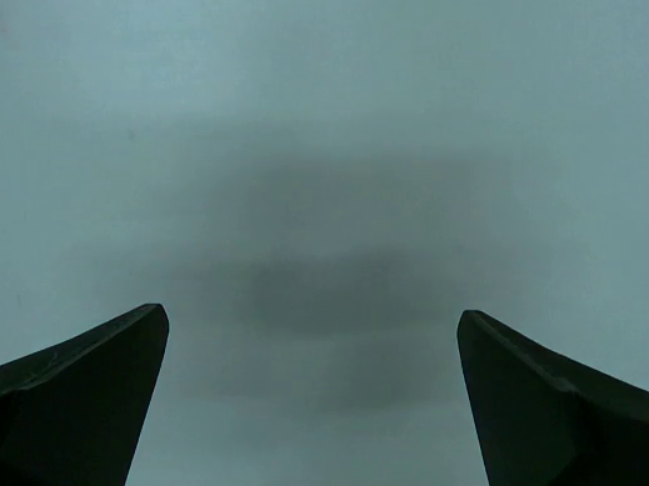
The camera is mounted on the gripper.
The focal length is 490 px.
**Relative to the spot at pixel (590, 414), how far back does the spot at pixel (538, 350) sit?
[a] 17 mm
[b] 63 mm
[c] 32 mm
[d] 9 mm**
[c]

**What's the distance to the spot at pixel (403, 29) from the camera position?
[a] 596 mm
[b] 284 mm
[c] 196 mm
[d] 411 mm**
[c]

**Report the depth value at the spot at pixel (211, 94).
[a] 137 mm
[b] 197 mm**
[b]

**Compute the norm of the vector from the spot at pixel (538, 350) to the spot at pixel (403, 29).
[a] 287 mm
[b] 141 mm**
[b]

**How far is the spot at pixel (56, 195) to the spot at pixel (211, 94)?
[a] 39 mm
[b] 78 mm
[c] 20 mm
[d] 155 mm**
[b]

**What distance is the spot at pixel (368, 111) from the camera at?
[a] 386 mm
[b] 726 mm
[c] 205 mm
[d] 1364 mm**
[c]

